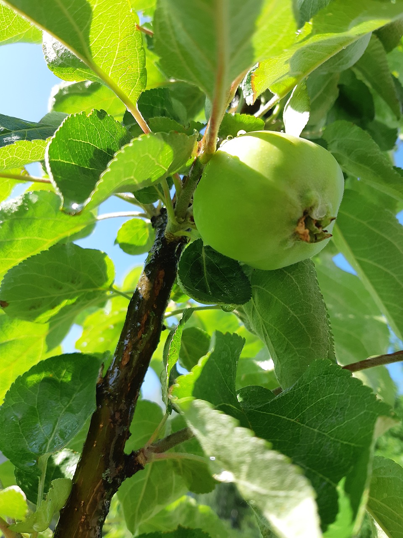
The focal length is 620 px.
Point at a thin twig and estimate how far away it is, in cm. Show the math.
Location: (175, 457)
Edge pixels: (148, 456), (205, 458)
Span in the image = sqrt((205 - 148)^2 + (458 - 456)^2) = 57 px
Actual span: about 2.2 cm
Distance = focal length * actual span / span in the image = 620 * 2.2 / 57 = 23.9 cm
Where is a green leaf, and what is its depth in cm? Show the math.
Location: (323, 434)
Edge pixels: (297, 381), (359, 513)
Span in the image = sqrt((359 - 297)^2 + (513 - 381)^2) = 146 px
Actual span: about 4.4 cm
Distance = focal length * actual span / span in the image = 620 * 4.4 / 146 = 18.7 cm
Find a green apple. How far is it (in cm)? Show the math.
Location: (268, 199)
Edge pixels: (195, 218), (343, 179)
Span in the image = sqrt((343 - 195)^2 + (218 - 179)^2) = 153 px
Actual span: about 4.7 cm
Distance = focal length * actual span / span in the image = 620 * 4.7 / 153 = 19.0 cm
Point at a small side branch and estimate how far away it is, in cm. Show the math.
Location: (157, 452)
Edge pixels: (125, 466), (193, 436)
Span in the image = sqrt((193 - 125)^2 + (466 - 436)^2) = 74 px
Actual span: about 2.9 cm
Distance = focal length * actual span / span in the image = 620 * 2.9 / 74 = 24.3 cm
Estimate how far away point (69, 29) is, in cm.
20.8
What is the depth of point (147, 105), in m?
0.267
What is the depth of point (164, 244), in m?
0.262
